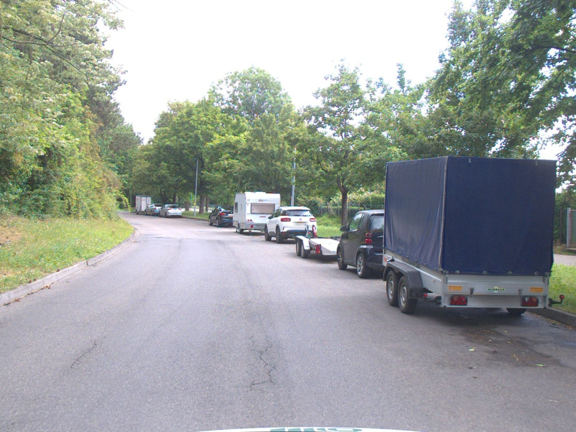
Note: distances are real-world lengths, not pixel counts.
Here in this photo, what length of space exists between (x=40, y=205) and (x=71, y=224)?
2055mm

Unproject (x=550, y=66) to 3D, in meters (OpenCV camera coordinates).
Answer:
(4.96, -2.69, 10.98)

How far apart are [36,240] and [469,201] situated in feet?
39.9

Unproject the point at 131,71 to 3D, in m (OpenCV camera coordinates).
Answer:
(-3.46, -3.05, 12.79)

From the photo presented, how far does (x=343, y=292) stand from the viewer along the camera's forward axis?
11.2 m

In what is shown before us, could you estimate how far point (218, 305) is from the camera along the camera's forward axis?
31.7ft

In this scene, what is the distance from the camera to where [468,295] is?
809 cm

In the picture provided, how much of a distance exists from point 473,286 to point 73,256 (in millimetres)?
10816

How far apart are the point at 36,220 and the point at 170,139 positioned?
146ft

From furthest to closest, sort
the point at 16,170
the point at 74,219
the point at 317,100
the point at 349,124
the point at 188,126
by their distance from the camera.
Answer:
1. the point at 188,126
2. the point at 349,124
3. the point at 317,100
4. the point at 74,219
5. the point at 16,170

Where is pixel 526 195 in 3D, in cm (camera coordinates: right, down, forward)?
(330, -27, 807)

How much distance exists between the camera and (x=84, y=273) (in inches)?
554

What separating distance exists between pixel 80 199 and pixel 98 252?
28.7 feet

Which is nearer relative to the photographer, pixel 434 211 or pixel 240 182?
pixel 434 211

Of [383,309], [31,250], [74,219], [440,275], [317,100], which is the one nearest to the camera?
[440,275]

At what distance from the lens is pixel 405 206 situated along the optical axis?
989 cm

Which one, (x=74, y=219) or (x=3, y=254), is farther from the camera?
(x=74, y=219)

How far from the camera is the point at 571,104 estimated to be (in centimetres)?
1047

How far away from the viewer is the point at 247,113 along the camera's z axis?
7124 centimetres

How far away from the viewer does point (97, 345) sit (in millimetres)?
6722

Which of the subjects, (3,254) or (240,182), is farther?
(240,182)

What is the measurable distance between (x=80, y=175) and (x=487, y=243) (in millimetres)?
22533

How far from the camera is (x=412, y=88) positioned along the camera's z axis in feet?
78.4
